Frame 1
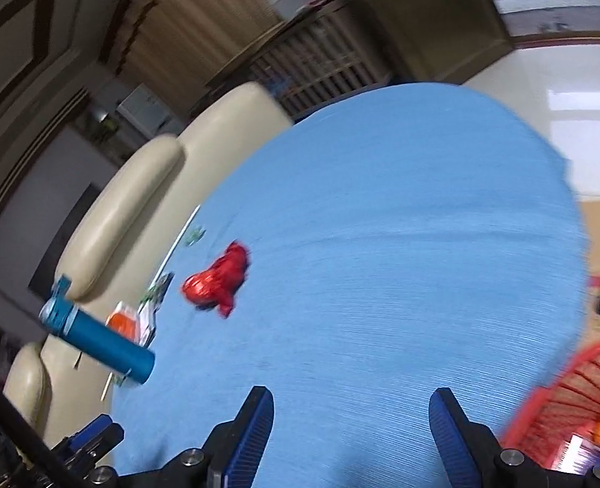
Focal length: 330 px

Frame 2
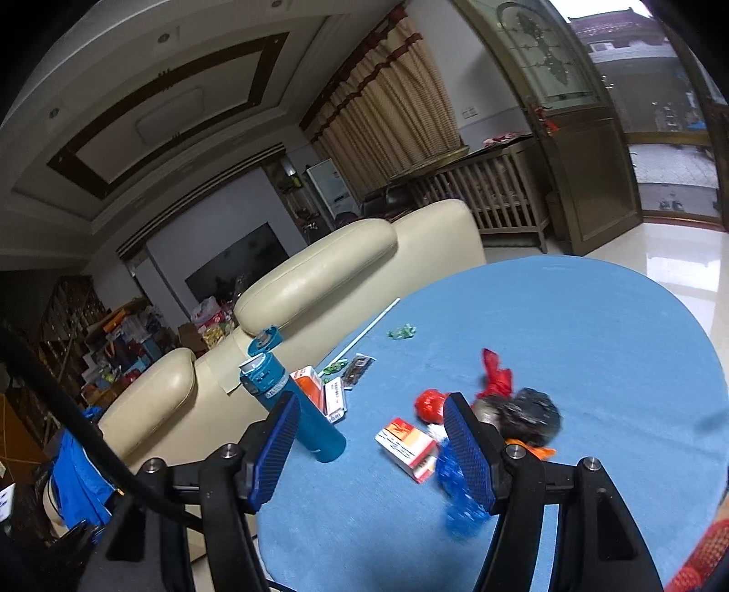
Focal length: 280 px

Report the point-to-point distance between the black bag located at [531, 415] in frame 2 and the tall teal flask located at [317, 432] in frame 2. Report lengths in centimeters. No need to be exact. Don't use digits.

Thirty-one centimetres

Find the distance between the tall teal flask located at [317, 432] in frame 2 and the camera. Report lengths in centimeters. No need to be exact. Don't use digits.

Forty-one centimetres

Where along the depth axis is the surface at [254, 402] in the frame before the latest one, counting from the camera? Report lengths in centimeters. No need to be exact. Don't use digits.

Ten centimetres

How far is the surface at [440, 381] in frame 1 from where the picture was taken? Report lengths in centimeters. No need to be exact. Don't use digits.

Nineteen centimetres

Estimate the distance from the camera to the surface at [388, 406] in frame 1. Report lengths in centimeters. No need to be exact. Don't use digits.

Twenty centimetres

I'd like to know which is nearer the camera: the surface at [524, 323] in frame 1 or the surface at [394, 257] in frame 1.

The surface at [524, 323] in frame 1

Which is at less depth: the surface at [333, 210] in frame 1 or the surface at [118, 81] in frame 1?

The surface at [333, 210] in frame 1

